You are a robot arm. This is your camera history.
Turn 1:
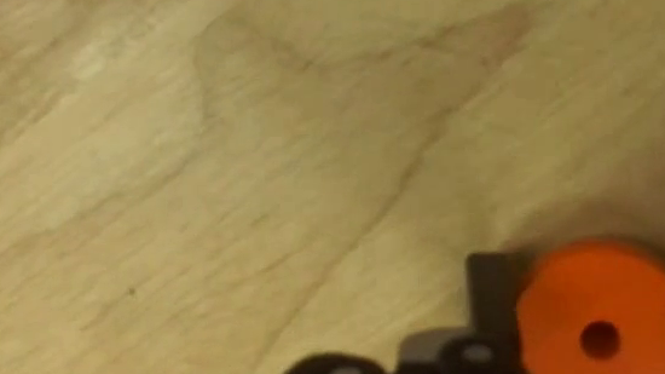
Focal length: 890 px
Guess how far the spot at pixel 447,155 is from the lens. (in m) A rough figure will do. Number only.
0.17
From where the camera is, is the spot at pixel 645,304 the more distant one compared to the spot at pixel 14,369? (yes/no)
No
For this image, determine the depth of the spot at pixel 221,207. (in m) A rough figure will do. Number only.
0.18
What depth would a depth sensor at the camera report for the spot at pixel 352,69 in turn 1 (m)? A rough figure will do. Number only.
0.17
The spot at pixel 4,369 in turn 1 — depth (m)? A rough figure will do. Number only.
0.20
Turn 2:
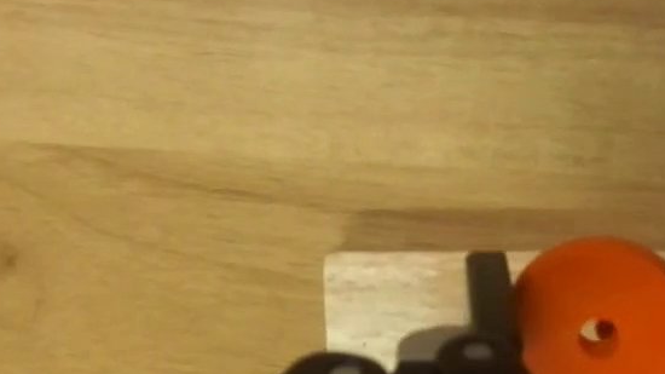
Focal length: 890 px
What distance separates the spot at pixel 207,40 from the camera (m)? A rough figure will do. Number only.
0.23
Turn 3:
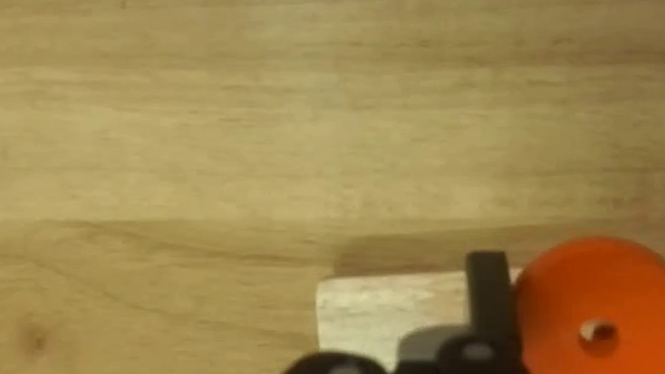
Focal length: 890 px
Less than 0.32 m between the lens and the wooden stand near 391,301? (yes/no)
Yes
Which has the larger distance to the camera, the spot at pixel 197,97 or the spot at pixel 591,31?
spot at pixel 197,97
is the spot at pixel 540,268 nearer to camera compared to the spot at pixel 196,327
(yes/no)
Yes
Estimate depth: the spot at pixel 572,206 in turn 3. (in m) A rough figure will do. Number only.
0.20
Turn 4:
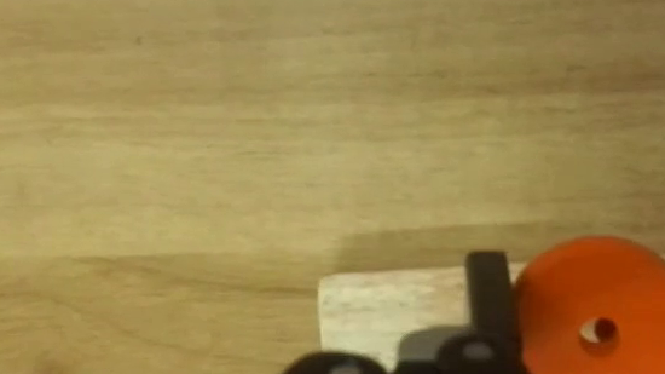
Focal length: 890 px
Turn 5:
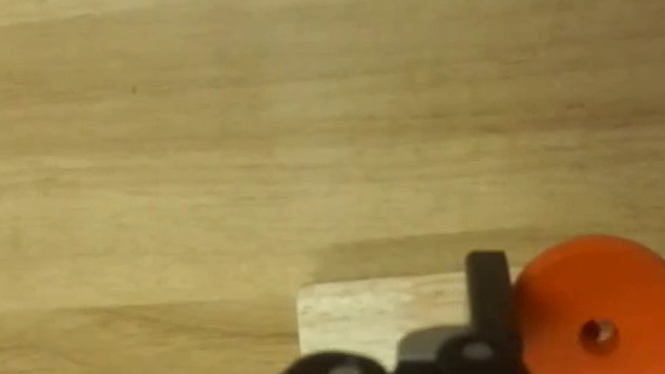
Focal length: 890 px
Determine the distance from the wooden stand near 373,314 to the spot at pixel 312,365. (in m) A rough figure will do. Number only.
0.10
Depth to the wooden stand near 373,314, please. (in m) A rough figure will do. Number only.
0.22
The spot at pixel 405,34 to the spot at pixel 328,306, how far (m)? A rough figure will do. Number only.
0.07
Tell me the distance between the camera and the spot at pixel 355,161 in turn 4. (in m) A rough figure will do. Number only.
0.22
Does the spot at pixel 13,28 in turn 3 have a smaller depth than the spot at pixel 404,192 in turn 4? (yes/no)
No
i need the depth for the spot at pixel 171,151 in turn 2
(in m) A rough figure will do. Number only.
0.24
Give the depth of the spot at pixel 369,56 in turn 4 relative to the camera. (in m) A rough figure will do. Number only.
0.22
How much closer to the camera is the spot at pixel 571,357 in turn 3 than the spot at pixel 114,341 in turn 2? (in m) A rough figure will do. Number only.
0.08
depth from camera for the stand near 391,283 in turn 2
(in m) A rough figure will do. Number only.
0.22
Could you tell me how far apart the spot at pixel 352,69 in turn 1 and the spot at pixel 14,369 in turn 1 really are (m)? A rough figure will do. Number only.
0.10
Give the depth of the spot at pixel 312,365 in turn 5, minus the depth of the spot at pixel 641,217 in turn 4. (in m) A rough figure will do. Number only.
-0.08
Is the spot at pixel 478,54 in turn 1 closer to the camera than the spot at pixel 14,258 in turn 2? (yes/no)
Yes
